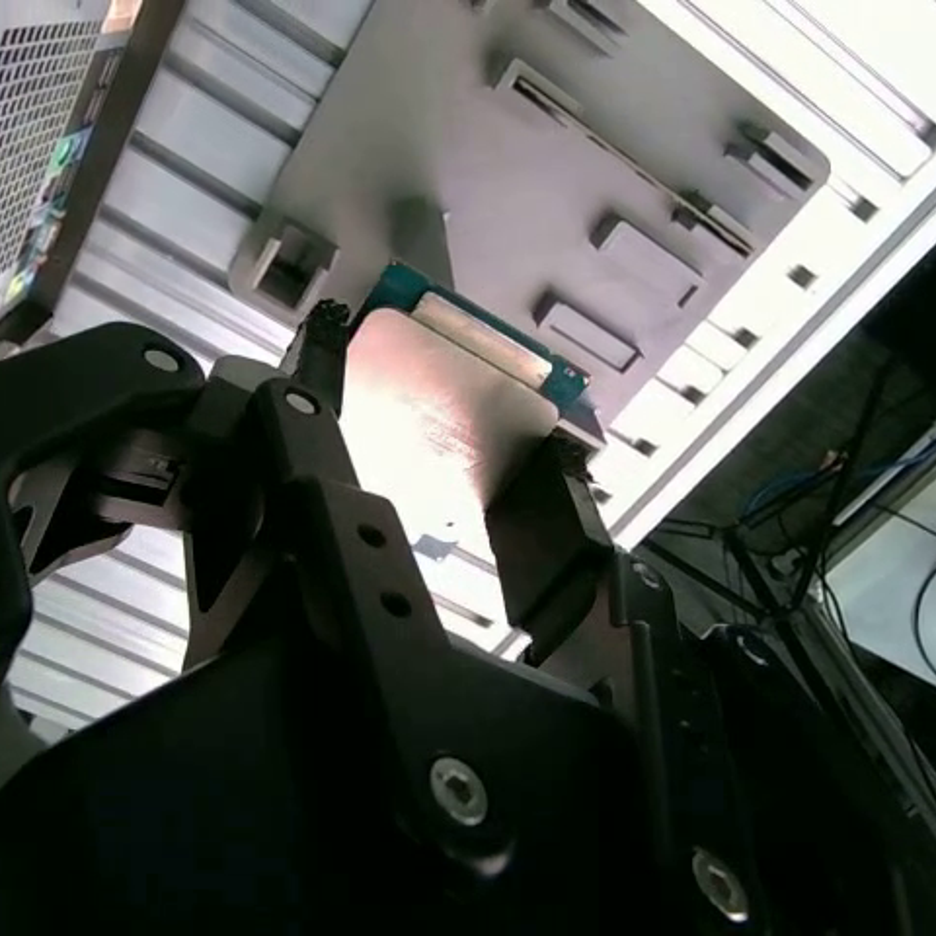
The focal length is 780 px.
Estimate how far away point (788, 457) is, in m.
1.393
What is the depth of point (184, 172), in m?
0.371
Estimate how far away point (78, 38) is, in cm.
27.2
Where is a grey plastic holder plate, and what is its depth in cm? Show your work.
Pixel: (416, 125)
Edge pixels: (329, 89), (714, 303)
Apparent size = √((714 - 329)² + (303 - 89)²) = 440 px
Real size ≈ 21.5 cm
Depth = focal length × real size / apparent size = 780 × 21.5 / 440 = 38.1 cm
